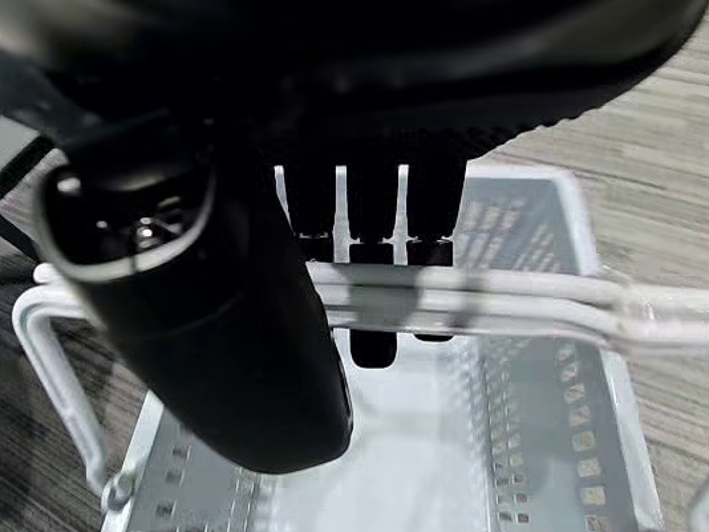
Out of the surface at (317, 397) and the surface at (669, 297), the one further from the camera is the surface at (669, 297).
From the surface at (705, 277) to the surface at (517, 530) it is 679 millimetres.
Looking at the surface at (705, 277) and the surface at (505, 296), the one further back is the surface at (705, 277).
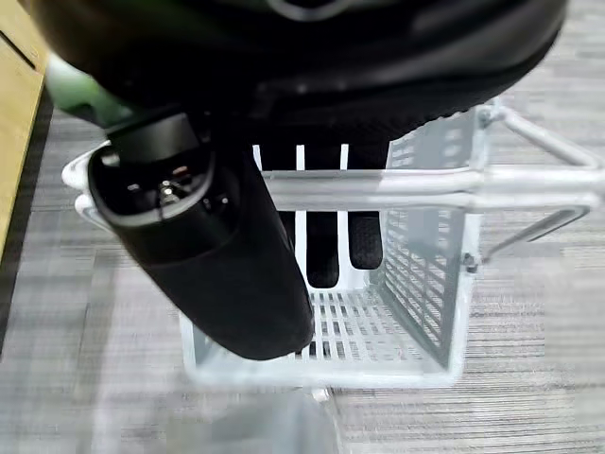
Out of the surface at (484, 180) and the surface at (595, 404), the one further from the camera is the surface at (595, 404).
From the surface at (528, 255) to the surface at (595, 404) it is 318 millimetres.
Looking at the surface at (556, 191) and the surface at (569, 47), the one further back is the surface at (569, 47).
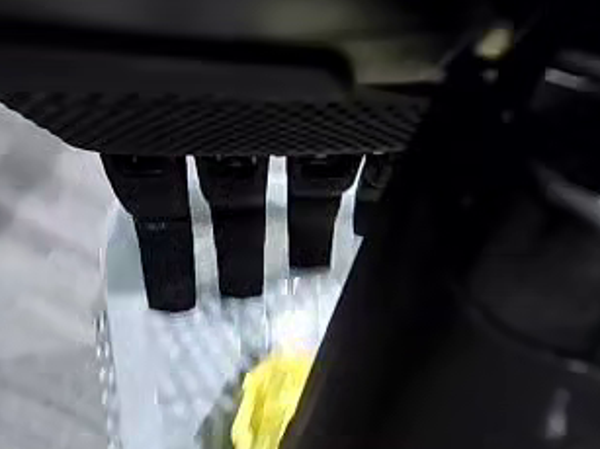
Out of the surface at (311, 395) and the surface at (364, 174), the one further from the camera is the surface at (364, 174).
From the surface at (6, 403) to the surface at (364, 174) it is 610 millimetres.
Looking at the surface at (6, 403) and the surface at (75, 120), the one further back is the surface at (6, 403).
